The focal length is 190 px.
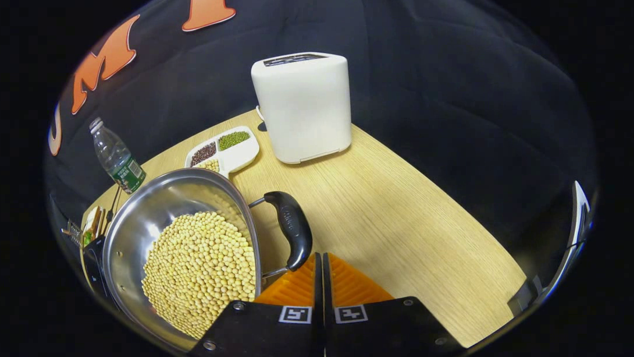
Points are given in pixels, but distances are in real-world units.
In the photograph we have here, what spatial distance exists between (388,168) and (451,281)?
189 millimetres

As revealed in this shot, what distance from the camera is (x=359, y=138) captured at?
31.2 cm

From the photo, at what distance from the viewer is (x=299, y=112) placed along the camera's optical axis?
207 mm

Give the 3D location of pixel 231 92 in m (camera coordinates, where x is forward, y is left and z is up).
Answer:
(0.474, 0.264, 0.297)

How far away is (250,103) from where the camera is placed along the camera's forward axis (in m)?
0.529

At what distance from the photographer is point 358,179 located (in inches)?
9.57

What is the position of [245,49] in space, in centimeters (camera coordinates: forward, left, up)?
(39.6, 21.5, 43.4)

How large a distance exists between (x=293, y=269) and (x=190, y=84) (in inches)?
23.16

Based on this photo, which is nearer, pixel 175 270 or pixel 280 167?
pixel 175 270

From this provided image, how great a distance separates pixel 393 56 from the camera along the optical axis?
0.444 metres

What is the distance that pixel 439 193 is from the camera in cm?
20.5

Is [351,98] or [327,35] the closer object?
[327,35]

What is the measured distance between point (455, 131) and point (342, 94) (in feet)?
1.626

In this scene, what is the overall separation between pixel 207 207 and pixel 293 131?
16.7 centimetres

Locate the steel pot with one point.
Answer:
[136, 234]

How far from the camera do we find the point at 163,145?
1.467ft

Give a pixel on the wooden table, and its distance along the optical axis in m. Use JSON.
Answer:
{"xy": [398, 229], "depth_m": 0.182}

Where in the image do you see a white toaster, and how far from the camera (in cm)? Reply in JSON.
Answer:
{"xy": [302, 106], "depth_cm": 20.3}

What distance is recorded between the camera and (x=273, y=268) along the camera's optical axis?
0.168 metres

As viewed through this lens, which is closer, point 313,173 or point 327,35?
point 313,173

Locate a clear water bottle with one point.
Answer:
[116, 156]
